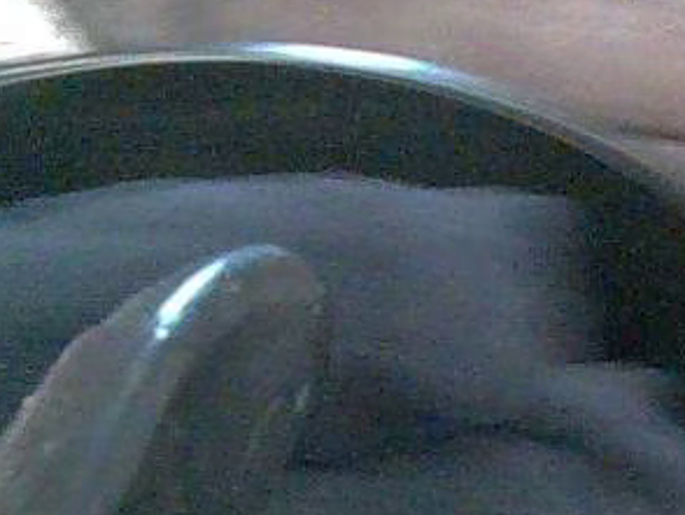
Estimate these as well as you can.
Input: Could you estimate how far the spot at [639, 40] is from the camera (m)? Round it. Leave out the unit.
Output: 0.89
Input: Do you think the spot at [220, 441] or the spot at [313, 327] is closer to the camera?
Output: spot at [220, 441]
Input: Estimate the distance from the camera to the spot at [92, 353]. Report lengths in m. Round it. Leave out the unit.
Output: 0.07
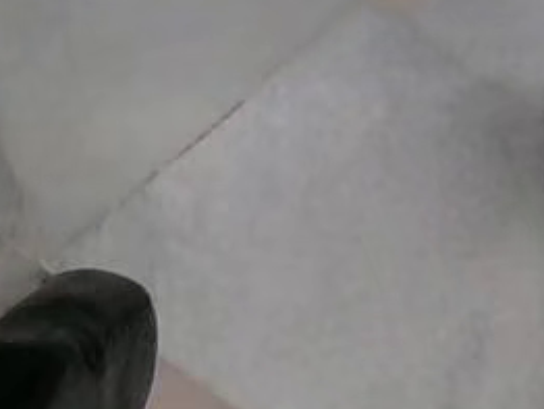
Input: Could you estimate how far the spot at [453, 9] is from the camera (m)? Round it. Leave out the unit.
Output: 0.58
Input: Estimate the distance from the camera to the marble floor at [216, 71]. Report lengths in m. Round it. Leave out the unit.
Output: 0.62
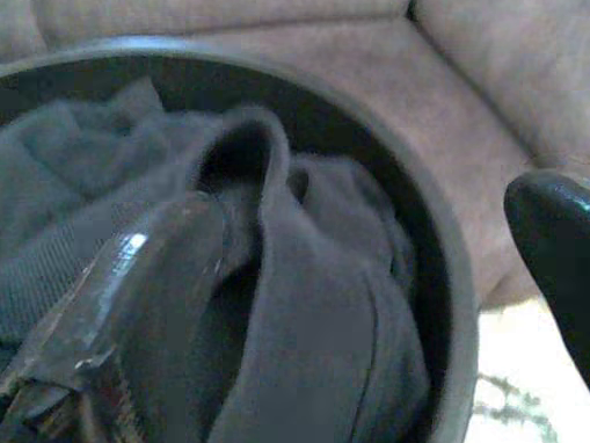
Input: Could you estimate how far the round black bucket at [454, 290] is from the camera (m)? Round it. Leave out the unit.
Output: 0.18
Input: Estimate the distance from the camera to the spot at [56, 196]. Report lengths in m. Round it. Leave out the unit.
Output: 0.17
